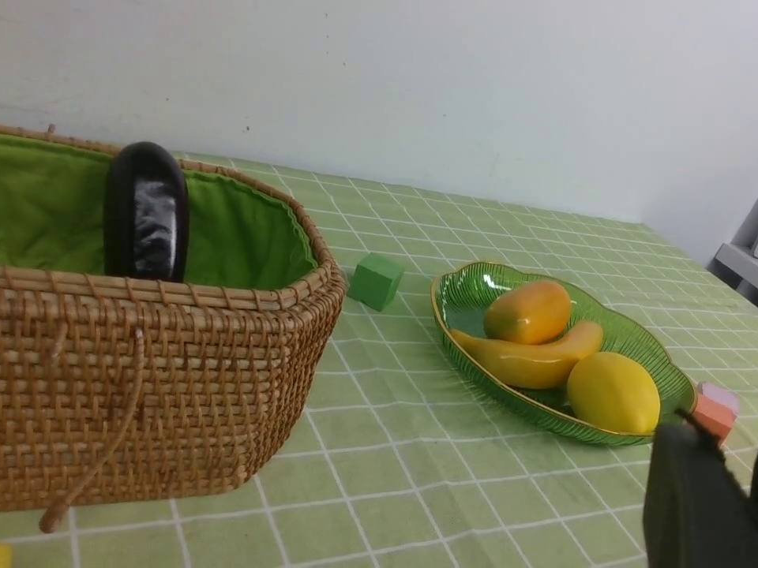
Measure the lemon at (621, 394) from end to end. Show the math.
Real size ≈ 6.9 cm
Edges: (569, 377), (659, 407)
Apparent size = √((659 - 569)² + (407 - 377)²) = 95 px
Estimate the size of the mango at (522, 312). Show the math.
Real size ≈ 7.4 cm
Edges: (485, 312), (570, 312)
Apparent size = 570 - 485 = 85 px
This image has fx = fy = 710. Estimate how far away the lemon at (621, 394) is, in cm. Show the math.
Distance from the camera = focal length × real size / apparent size = 710 × 6.9 / 95 = 51.6 cm
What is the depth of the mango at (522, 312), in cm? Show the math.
Distance from the camera = focal length × real size / apparent size = 710 × 7.4 / 85 = 61.8 cm
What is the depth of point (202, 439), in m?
0.349
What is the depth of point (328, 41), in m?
0.743
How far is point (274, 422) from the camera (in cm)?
37.2
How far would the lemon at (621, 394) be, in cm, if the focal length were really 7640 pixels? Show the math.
Distance from the camera = focal length × real size / apparent size = 7640 × 6.9 / 95 = 554.9 cm
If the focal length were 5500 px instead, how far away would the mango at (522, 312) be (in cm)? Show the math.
Distance from the camera = focal length × real size / apparent size = 5500 × 7.4 / 85 = 478.8 cm
